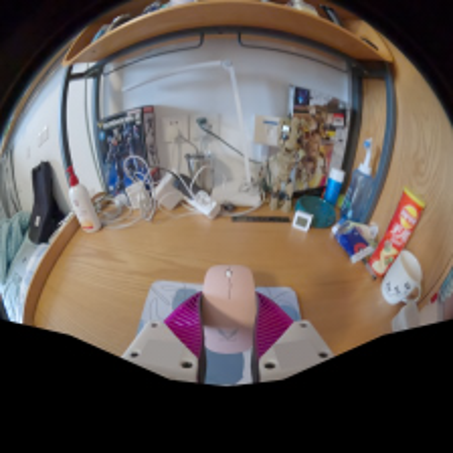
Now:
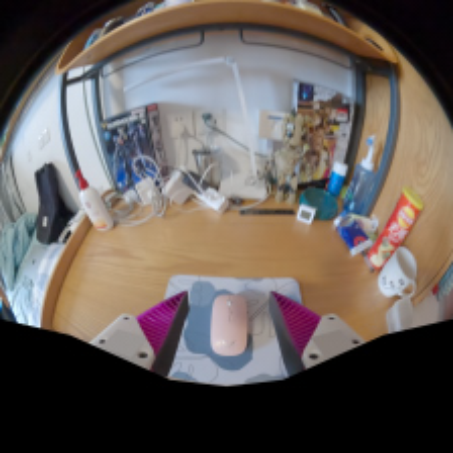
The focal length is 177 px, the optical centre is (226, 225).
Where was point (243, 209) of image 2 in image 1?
[236, 215]
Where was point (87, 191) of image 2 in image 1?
[77, 188]
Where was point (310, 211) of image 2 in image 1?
[306, 217]
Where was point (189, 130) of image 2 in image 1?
[183, 134]
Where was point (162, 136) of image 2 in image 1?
[156, 140]
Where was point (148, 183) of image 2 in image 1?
[139, 186]
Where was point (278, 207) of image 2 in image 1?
[272, 214]
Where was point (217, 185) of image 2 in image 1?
[209, 190]
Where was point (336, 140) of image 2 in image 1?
[332, 146]
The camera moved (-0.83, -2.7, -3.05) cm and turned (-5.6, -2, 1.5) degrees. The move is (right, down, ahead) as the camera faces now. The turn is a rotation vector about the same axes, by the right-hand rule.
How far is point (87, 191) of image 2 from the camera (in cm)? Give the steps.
Match in image 1: (77, 188)
Lens distortion: too large to triangulate
Depth ≈ 36.3 cm
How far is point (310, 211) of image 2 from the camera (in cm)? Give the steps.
Match in image 1: (306, 217)
Lens distortion: too large to triangulate
Depth ≈ 43.2 cm
